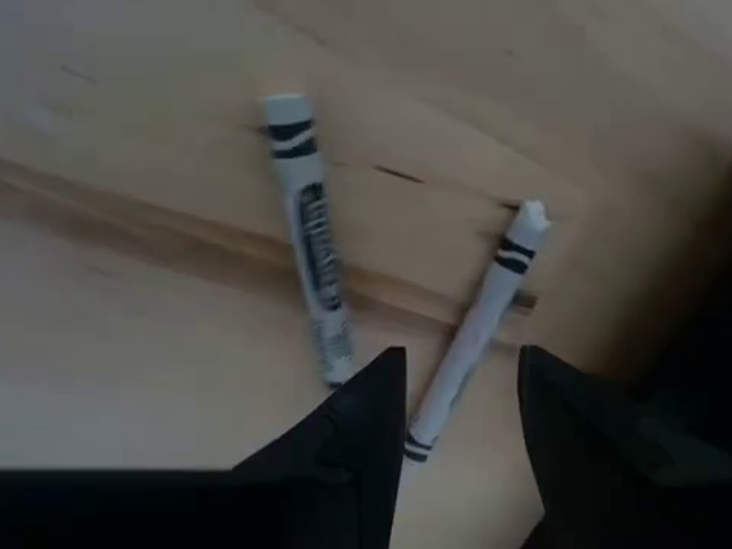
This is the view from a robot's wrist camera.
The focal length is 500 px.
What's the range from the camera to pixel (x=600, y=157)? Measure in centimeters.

11.2 cm.

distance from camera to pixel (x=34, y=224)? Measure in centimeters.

10.1 cm.

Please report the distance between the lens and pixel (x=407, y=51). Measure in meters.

0.097 m.

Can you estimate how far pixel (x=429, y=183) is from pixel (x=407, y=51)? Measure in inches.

1.1 in.

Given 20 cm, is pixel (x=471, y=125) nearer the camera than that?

Yep.

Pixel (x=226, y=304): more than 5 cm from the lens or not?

Yep.

